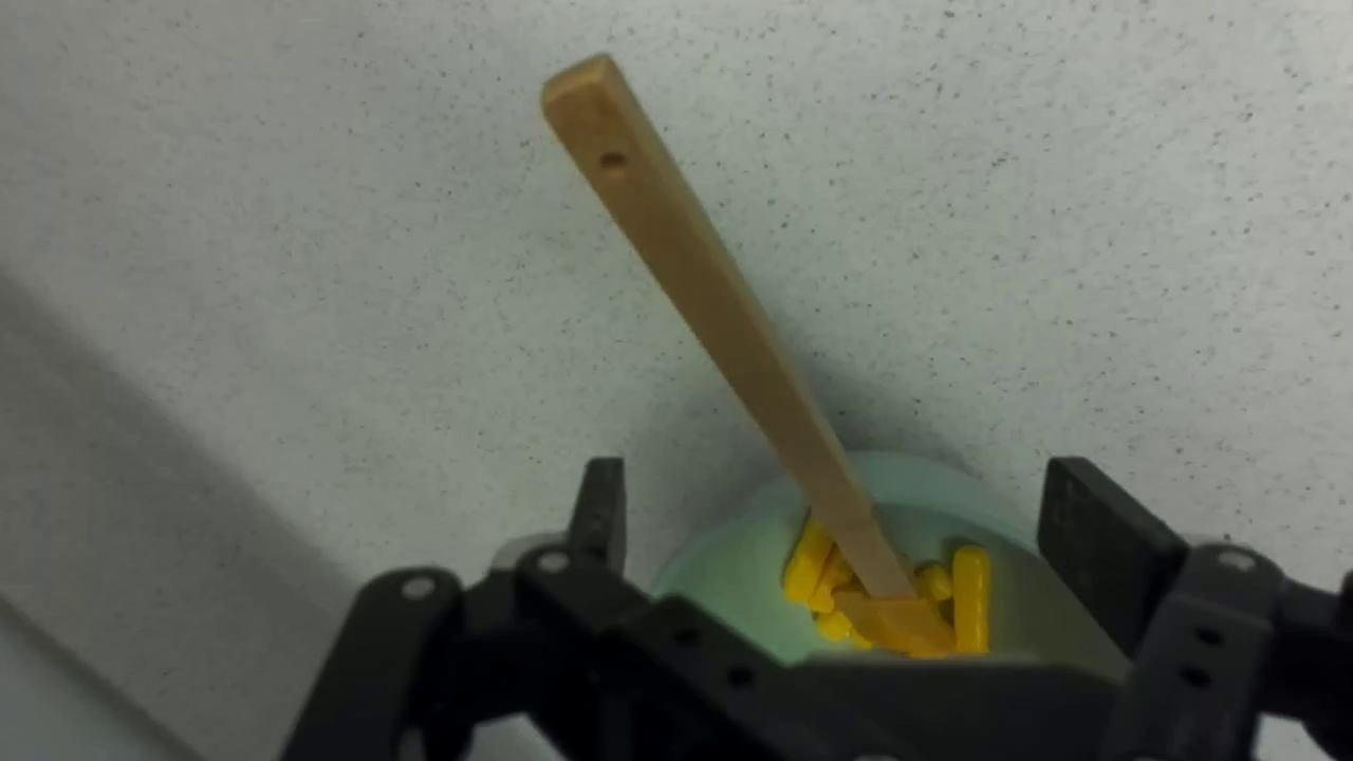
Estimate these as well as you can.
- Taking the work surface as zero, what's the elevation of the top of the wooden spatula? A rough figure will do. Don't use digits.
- one hundred seventy millimetres
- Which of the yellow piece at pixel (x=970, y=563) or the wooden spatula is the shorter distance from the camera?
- the wooden spatula
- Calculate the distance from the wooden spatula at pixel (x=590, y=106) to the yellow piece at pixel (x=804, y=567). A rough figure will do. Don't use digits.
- two hundred fifty-two millimetres
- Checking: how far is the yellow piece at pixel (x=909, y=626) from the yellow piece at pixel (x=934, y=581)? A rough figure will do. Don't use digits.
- twenty-two millimetres
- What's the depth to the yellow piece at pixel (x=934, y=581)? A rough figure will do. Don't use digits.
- three hundred three millimetres
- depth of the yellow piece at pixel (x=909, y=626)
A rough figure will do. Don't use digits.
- two hundred ninety-two millimetres
